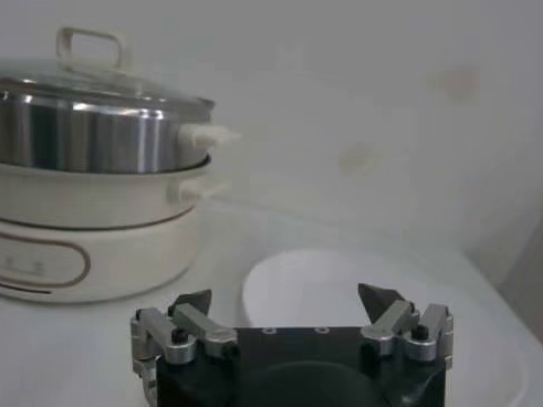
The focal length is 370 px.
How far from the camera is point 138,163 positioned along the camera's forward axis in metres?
0.35

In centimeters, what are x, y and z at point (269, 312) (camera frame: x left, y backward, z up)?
(0.3, -41.6, -12.5)

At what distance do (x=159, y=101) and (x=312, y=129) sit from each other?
1.439 feet

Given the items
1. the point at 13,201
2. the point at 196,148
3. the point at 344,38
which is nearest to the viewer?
the point at 13,201

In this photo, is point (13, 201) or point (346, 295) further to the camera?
point (346, 295)

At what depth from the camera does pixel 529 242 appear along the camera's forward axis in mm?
738

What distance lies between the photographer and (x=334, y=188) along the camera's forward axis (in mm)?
770

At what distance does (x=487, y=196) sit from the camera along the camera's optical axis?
0.73 meters

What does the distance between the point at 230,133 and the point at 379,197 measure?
43.1 centimetres

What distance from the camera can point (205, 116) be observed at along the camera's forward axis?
420mm

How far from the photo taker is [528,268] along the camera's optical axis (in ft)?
2.47

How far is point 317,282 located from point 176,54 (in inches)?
21.78

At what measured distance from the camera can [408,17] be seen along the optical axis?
2.191ft

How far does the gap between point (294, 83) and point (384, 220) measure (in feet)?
1.11

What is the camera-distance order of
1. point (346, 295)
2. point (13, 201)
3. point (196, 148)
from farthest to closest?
point (346, 295)
point (196, 148)
point (13, 201)

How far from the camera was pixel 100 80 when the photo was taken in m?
0.36

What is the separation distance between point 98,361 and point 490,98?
0.75m

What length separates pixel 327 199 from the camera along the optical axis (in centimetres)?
77.8

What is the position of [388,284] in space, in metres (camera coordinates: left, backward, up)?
(-0.171, -0.530, -0.119)

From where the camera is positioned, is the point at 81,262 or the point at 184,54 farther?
the point at 184,54

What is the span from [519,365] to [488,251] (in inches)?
17.70

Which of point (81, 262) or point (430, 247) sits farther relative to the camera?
point (430, 247)

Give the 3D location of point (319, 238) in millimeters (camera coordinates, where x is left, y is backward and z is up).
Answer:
(-90, -691, -66)
